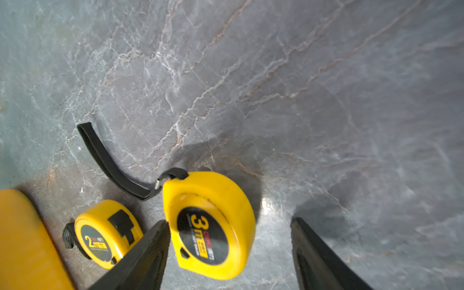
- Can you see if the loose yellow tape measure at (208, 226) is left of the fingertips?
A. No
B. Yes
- B. Yes
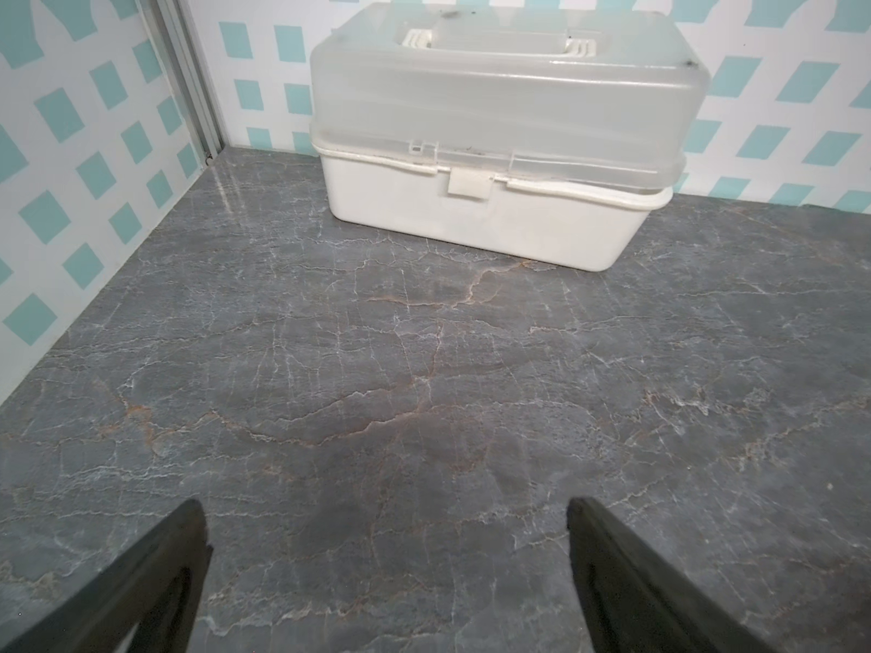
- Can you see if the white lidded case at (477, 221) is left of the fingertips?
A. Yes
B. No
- B. No
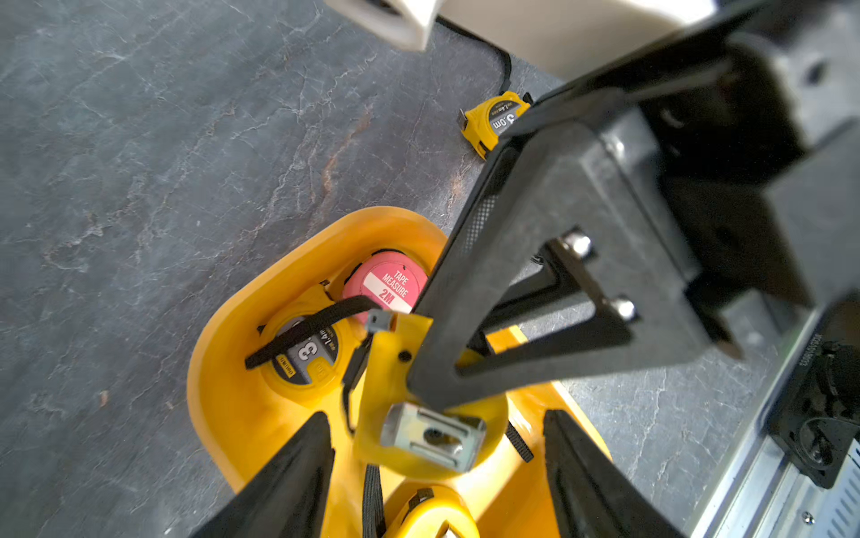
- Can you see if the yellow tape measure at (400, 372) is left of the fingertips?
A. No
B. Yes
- B. Yes
